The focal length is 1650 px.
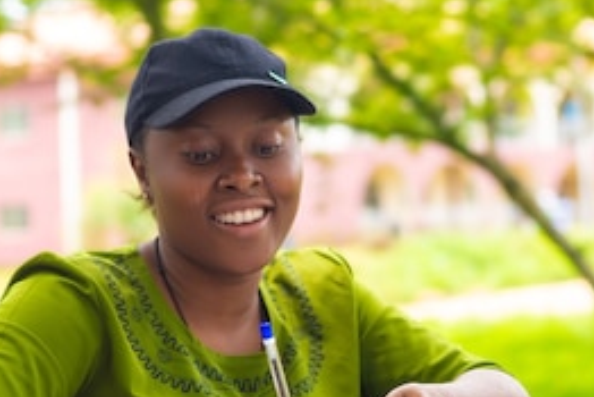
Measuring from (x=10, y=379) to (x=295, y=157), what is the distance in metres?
0.50

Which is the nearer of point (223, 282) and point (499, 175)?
point (223, 282)

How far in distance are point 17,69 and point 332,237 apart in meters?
16.7

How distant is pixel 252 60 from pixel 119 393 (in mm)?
471

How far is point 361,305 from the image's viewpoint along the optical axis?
255 cm

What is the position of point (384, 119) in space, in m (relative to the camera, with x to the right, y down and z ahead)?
(0.37, -0.34, 7.06)

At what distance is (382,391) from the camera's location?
252cm

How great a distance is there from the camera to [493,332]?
10047 millimetres

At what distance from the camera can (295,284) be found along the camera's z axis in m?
2.47

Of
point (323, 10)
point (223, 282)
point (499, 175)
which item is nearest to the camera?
point (223, 282)

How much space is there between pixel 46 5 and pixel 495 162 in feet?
7.27

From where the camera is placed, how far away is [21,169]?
26.2 m

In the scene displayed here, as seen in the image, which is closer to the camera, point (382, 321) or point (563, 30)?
point (382, 321)

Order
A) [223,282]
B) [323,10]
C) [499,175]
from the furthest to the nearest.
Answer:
1. [499,175]
2. [323,10]
3. [223,282]

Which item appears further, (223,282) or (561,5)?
(561,5)

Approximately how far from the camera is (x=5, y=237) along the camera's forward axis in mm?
26539

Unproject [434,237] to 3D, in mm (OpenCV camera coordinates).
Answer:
(1580, 443, 19064)

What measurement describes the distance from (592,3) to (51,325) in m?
5.65

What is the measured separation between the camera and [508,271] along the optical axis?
1696 cm

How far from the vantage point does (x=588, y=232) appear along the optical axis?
65.7 feet

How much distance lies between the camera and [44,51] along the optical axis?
6905mm

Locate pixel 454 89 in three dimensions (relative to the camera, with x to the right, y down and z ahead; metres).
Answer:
(0.69, -0.48, 7.22)

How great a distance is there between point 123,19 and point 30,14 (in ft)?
1.21
